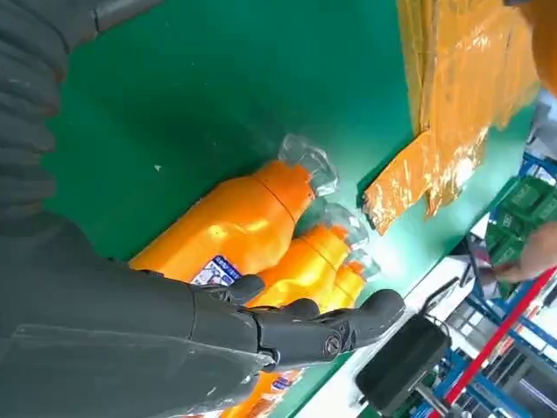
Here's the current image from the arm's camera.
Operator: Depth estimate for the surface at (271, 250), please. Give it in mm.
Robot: About 304 mm.
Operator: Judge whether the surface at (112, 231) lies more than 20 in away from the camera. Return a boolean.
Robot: false
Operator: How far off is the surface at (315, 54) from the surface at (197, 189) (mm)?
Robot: Around 149 mm, point to point.
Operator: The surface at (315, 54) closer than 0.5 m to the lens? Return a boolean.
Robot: true
